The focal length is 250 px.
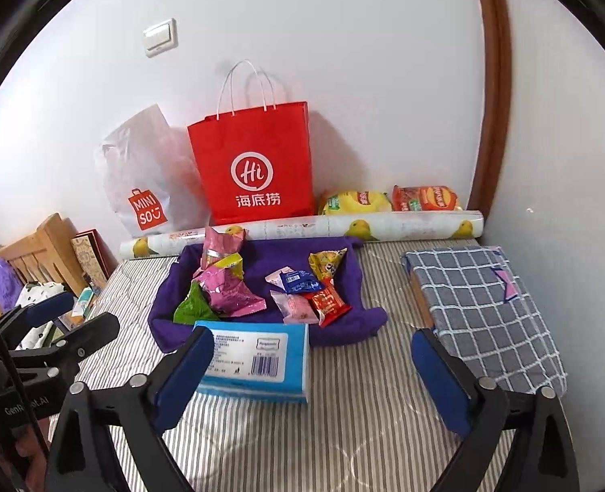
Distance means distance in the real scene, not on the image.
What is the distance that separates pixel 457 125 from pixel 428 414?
62.5 centimetres

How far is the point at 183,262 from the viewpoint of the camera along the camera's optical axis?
17.78 inches

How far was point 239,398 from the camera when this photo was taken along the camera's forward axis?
275mm

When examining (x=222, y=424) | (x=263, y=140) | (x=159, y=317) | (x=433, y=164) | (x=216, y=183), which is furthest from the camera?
(x=433, y=164)

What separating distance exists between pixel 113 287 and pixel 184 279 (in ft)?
0.765

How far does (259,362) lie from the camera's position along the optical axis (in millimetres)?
254

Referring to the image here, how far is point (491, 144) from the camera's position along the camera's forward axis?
0.466 m

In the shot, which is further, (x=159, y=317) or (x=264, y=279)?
(x=264, y=279)

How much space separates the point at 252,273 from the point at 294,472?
34.3cm

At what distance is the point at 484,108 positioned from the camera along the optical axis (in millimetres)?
439

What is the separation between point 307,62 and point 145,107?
16.05 inches

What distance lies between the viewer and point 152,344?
1.124 feet

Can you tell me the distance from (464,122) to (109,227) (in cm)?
113.0

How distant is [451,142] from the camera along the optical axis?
0.516m

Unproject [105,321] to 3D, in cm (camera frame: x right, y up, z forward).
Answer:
(-12.2, -4.3, 11.1)

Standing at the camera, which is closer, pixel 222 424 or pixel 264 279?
pixel 222 424

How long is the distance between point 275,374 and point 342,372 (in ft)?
0.329

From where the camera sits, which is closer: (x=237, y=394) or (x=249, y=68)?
(x=237, y=394)

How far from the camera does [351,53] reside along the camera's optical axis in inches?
16.07

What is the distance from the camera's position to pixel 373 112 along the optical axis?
0.492 meters

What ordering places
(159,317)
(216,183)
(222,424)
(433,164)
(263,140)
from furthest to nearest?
(433,164) → (216,183) → (263,140) → (159,317) → (222,424)

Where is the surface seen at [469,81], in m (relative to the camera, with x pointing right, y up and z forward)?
(0.401, 0.415, 0.406)

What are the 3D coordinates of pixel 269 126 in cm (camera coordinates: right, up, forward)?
(-6.1, 21.5, 40.9)
